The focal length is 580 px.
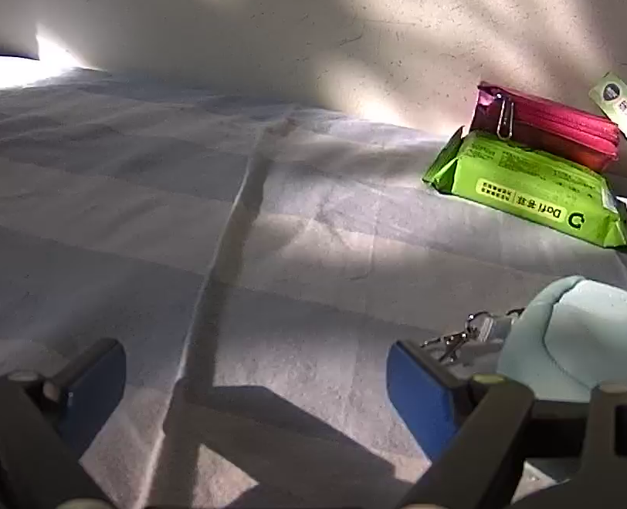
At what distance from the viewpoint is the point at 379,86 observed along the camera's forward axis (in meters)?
0.413

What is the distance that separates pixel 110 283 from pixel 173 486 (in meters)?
0.093

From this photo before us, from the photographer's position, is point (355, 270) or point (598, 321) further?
point (355, 270)

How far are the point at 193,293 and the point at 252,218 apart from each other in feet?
0.206

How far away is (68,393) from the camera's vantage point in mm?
99

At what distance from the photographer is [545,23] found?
1.203ft

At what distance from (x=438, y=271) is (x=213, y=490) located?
0.473ft

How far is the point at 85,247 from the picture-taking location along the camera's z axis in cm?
22.7

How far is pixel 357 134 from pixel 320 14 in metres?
0.095

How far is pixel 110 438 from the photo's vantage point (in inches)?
6.02

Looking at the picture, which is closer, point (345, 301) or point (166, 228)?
point (345, 301)

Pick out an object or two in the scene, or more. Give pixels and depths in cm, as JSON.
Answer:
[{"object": "magenta pouch", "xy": [550, 126], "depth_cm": 33.1}, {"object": "green wipes pack", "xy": [539, 195], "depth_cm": 29.9}]

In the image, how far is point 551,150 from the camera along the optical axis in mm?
345

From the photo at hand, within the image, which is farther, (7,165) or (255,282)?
(7,165)

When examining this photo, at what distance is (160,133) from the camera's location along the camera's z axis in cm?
33.2

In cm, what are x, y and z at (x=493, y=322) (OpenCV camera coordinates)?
(7.2, 2.8, 22.2)

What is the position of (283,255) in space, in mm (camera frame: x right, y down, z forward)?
(-13, 0, 245)

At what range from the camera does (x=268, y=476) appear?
0.154 m
